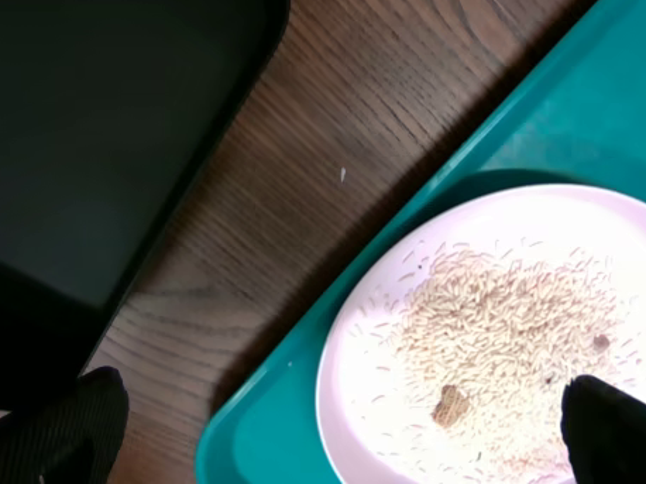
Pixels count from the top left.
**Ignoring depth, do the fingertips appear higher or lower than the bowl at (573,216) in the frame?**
In the frame, the fingertips appear lower than the bowl at (573,216).

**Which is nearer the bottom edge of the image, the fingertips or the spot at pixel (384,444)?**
The spot at pixel (384,444) is closer to the bottom edge than the fingertips.

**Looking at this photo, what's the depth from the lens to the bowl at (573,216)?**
About 18.9 cm from the camera.

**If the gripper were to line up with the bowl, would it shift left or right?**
It's right for the bowl.

